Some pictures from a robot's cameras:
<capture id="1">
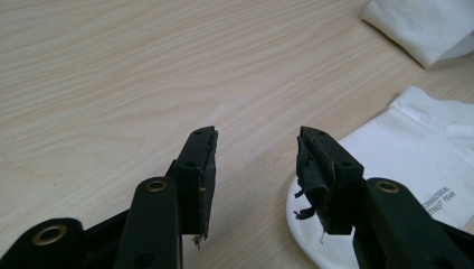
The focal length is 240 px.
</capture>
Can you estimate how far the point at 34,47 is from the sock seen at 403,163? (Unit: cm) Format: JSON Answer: {"answer_cm": 27.7}
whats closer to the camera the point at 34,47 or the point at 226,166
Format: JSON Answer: {"answer": "point at 226,166"}
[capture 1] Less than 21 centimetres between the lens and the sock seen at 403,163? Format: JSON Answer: {"answer": true}
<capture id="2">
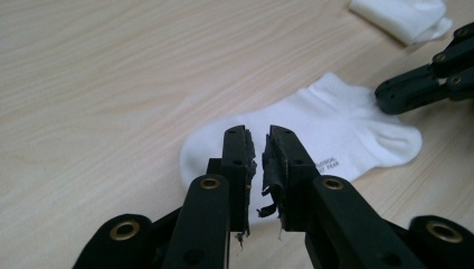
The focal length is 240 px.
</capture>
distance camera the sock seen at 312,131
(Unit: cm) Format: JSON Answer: {"answer_cm": 18.8}
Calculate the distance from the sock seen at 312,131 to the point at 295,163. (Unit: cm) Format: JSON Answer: {"answer_cm": 11.4}
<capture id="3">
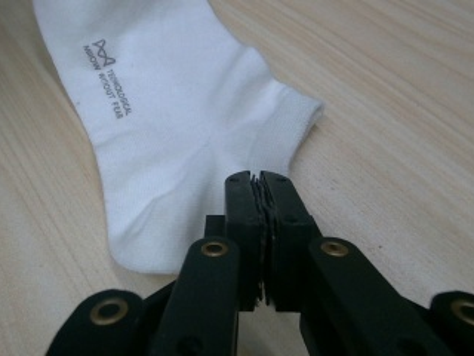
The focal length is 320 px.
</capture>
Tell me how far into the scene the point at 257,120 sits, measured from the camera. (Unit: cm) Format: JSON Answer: {"answer_cm": 11.8}
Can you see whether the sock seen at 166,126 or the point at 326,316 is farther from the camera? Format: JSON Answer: {"answer": "sock seen at 166,126"}
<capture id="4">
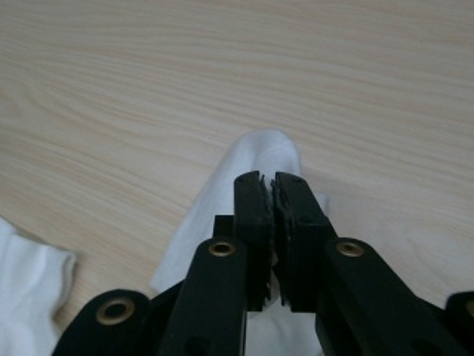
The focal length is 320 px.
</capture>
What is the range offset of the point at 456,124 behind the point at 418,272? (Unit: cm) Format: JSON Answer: {"answer_cm": 4.1}
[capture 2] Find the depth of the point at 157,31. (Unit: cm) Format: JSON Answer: {"answer_cm": 23.0}
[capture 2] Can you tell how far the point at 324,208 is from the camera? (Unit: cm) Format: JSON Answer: {"answer_cm": 6.5}
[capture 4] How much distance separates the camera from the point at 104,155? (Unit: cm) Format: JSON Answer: {"answer_cm": 22.3}
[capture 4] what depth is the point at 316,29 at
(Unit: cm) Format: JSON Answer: {"answer_cm": 26.0}
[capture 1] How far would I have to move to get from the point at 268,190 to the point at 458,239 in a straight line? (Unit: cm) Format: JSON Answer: {"answer_cm": 9.0}
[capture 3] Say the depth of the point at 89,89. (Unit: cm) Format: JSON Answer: {"answer_cm": 13.5}
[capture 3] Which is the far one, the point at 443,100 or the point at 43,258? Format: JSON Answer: {"answer": "point at 443,100"}
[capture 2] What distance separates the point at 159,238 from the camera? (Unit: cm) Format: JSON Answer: {"answer_cm": 6.5}
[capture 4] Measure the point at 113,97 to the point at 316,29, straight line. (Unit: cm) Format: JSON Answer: {"answer_cm": 17.1}
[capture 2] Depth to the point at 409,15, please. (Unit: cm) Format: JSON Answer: {"answer_cm": 25.8}
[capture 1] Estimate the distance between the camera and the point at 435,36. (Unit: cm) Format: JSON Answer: {"answer_cm": 22.7}
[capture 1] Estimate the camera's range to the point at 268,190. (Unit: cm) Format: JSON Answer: {"answer_cm": 14.3}
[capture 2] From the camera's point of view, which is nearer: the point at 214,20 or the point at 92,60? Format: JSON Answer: {"answer": "point at 92,60"}
